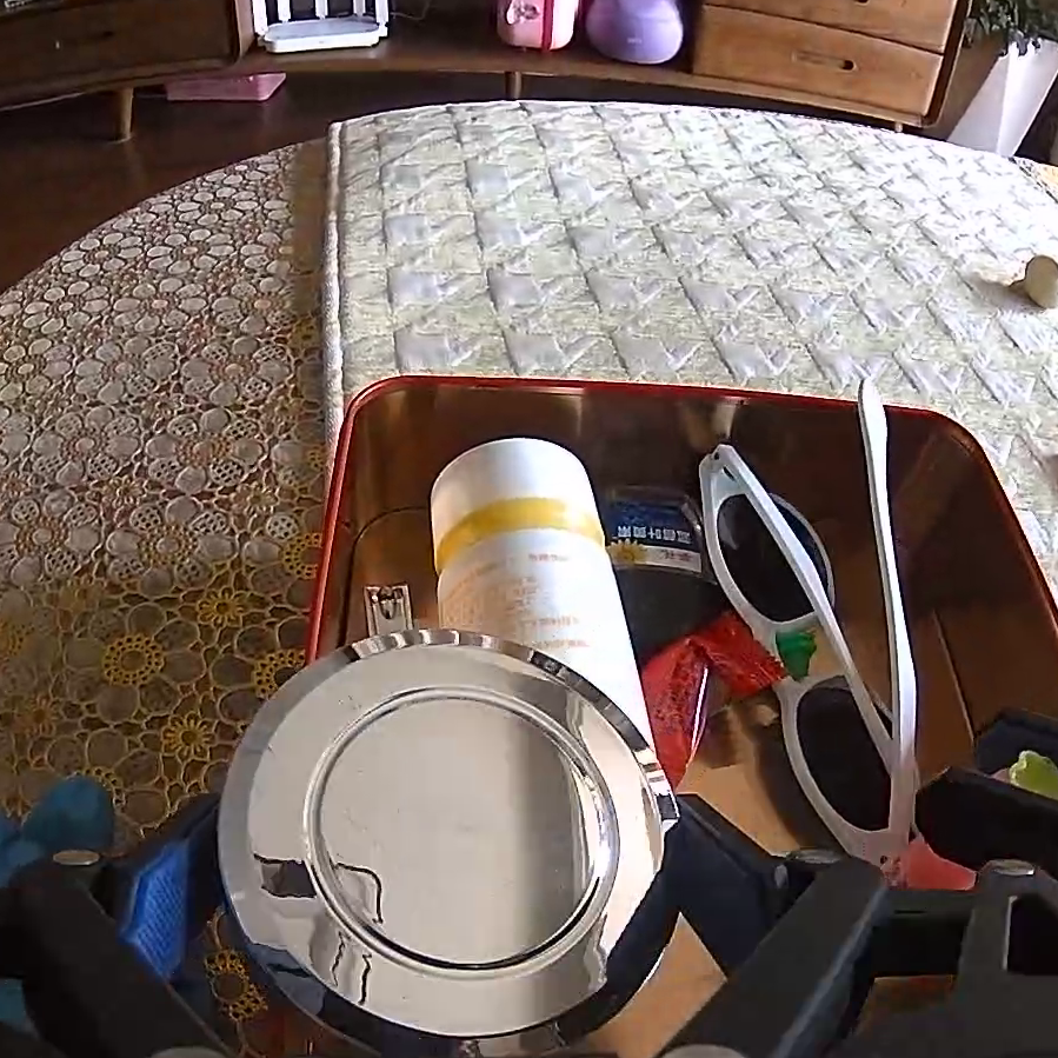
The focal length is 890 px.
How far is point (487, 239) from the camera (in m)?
0.387
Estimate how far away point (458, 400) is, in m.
0.235
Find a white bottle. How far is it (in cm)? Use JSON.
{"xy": [525, 572], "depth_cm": 20.5}
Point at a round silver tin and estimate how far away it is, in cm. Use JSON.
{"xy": [446, 826], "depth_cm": 12.5}
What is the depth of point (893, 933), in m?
0.085
